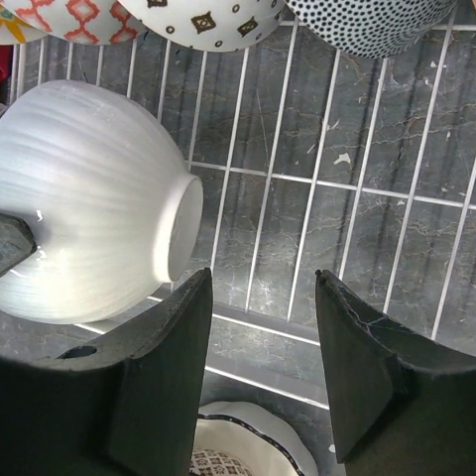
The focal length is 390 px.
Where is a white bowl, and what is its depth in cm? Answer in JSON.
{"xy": [76, 163], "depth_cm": 14.3}
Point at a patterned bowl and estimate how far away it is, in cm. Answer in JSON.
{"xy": [85, 22], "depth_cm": 20.3}
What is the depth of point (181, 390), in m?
0.092
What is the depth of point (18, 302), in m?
0.153
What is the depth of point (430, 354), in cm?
7.1
